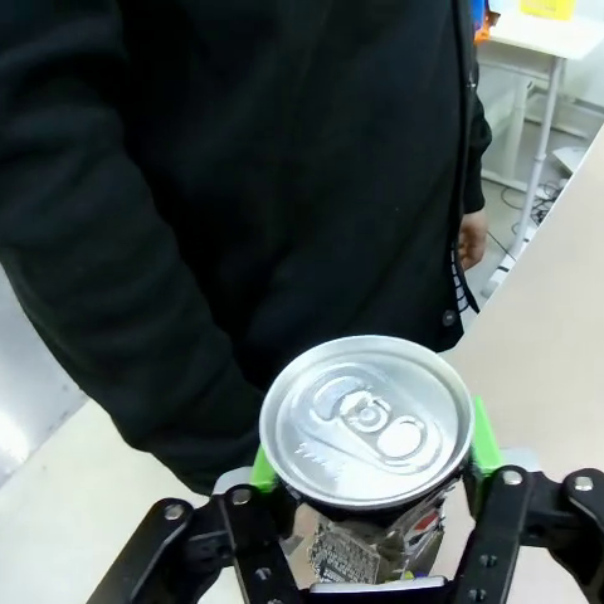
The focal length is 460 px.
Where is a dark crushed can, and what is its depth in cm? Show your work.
Location: (368, 420)
Edges: (268, 459), (466, 459)
Size in pixels = 466 − 268 = 198 px
Real size ≈ 4.6 cm
Distance from the camera = focal length × real size / size in pixels = 460 × 4.6 / 198 = 10.7 cm
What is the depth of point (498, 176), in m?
2.126
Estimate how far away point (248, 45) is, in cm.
16.7
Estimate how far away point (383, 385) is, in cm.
11.3
